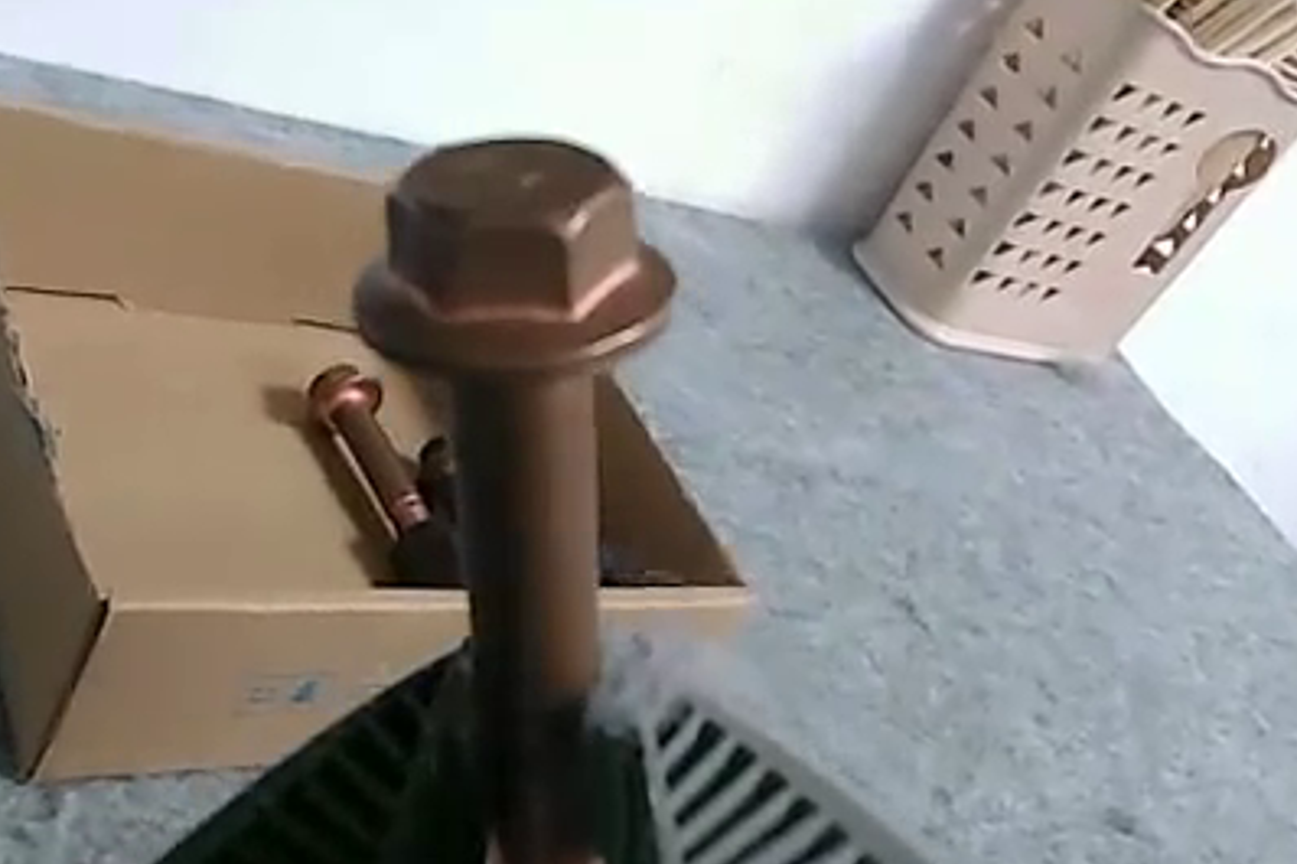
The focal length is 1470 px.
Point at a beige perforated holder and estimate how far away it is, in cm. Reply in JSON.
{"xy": [1083, 158], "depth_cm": 60.0}
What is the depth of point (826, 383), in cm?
58.1
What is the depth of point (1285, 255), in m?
0.80
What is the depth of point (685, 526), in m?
0.36
